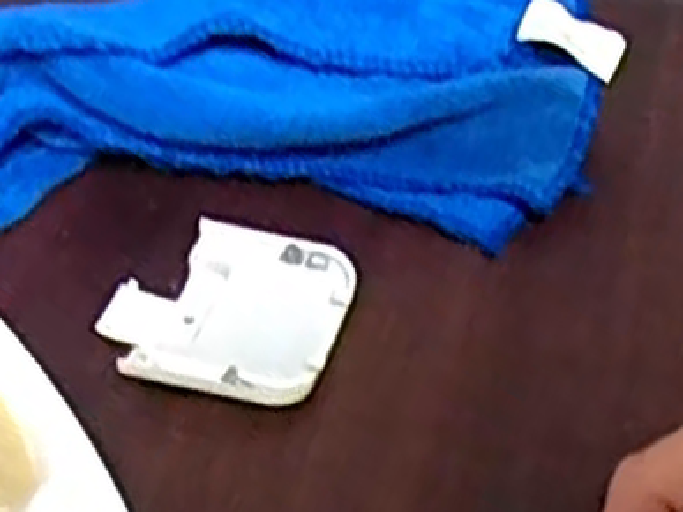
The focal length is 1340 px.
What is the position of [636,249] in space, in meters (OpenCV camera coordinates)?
(0.104, -0.002, 0.466)

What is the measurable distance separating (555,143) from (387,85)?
0.07 metres

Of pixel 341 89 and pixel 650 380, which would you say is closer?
pixel 650 380

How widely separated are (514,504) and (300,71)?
19.1 cm

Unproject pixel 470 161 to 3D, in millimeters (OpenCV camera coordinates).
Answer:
(47, -34, 488)

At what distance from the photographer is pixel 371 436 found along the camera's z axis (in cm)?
41.3

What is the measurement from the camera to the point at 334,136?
486mm

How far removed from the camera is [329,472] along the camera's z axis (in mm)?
404

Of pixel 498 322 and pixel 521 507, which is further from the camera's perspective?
pixel 498 322

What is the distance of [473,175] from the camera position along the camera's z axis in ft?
1.60

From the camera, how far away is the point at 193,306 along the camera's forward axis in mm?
460

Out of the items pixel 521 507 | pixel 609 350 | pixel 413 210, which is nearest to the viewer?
pixel 521 507

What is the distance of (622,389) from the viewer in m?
0.42

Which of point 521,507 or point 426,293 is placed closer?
point 521,507

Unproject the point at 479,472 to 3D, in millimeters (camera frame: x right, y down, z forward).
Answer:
(41, 65, 399)

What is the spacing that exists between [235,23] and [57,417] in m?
0.18

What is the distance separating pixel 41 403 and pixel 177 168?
0.584 ft

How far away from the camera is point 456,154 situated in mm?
491

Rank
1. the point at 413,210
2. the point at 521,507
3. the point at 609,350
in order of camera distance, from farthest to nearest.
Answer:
the point at 413,210
the point at 609,350
the point at 521,507

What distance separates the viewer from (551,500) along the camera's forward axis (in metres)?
0.39

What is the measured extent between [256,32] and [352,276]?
3.95 inches

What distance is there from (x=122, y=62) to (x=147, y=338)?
10.3 cm

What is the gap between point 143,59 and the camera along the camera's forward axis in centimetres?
48.9
